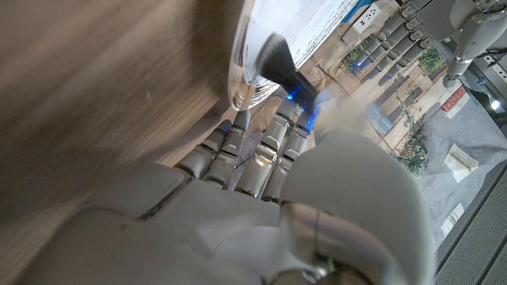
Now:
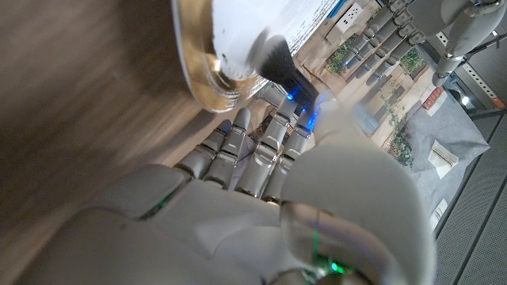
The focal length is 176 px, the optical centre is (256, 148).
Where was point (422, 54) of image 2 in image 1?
[446, 54]
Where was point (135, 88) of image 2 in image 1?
[204, 85]
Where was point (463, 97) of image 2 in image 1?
[493, 101]
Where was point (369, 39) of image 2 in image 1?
[381, 43]
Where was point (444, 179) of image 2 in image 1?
[462, 183]
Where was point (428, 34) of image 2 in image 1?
[438, 38]
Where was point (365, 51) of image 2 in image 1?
[377, 54]
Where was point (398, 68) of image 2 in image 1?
[416, 69]
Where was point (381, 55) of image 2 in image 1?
[393, 57]
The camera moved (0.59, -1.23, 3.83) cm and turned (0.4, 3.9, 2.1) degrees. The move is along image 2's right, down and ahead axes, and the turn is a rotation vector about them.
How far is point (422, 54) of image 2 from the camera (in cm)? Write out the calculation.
Same point in image 1: (446, 54)
Lens distortion: small, but non-square pixels can throw off triangulation
Estimated depth ≈ 82.2 cm
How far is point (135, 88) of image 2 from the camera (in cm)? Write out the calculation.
Same point in image 1: (204, 85)
Lens distortion: small
Corrected for the turn = (204, 85) rotated by (-0.4, -3.9, -2.1) degrees = (189, 87)
Shift in x = 189 - 135 = 54 px
Pixels from centre = 189 - 256 = -67 px
Depth = (focal length × move right - pixels from centre × move ahead) / shift = (176 × 0.59 - (-67) × 3.83) / 54 = (103.84 - (-256.61)) / 54 = 360.45 / 54 = 6.7 cm
